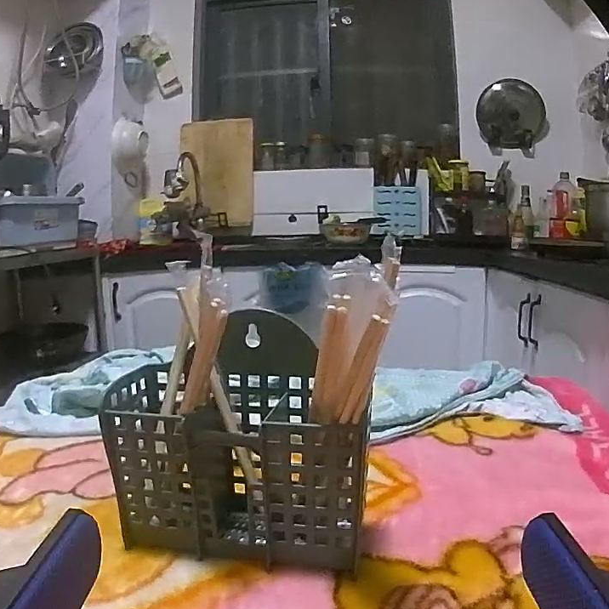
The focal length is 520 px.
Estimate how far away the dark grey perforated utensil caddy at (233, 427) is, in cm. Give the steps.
Actual span ≈ 17.3 cm
Opposite edges: (226, 558), (241, 312)
Span in the image = sqrt((241 - 226)^2 + (558 - 312)^2) = 246 px
Distance = focal length * actual span / span in the image = 520 * 17.3 / 246 = 36.6 cm
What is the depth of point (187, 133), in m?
2.003
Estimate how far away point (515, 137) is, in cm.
186.3
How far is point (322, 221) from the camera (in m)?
2.031
